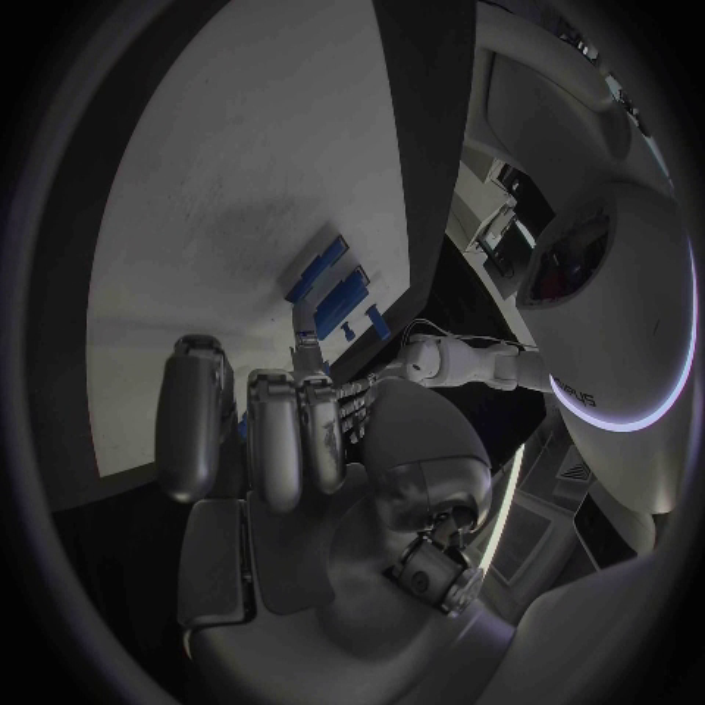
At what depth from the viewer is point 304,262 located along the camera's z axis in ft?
0.51

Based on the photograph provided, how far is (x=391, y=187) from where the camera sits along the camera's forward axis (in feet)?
0.49

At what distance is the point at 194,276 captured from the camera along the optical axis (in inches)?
3.65

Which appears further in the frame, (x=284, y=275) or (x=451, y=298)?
(x=451, y=298)

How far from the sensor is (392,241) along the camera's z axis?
0.22 m

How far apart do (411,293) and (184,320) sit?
0.45m

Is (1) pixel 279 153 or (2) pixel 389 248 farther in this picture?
(2) pixel 389 248

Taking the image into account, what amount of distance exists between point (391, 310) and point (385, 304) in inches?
3.01

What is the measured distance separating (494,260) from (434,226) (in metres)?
1.35

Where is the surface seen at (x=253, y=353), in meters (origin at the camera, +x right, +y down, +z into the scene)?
(-0.099, 0.001, 0.193)

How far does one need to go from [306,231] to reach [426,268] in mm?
338

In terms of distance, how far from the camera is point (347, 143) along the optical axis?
3.78 inches

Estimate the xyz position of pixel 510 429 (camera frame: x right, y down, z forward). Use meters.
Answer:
(1.120, 0.429, 1.048)

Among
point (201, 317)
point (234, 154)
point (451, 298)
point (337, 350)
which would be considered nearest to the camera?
point (234, 154)

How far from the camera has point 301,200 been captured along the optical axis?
11.0 cm

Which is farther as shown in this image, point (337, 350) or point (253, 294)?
point (337, 350)

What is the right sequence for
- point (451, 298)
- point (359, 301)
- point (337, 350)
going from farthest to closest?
point (451, 298)
point (337, 350)
point (359, 301)

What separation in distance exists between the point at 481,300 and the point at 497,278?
33.9cm

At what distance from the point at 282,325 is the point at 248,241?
96 millimetres

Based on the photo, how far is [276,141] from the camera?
0.07 metres

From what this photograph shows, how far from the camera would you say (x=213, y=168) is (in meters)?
0.06

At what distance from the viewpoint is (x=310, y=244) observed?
144 mm

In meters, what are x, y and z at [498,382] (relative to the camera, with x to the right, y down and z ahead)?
(0.477, 0.078, 0.515)
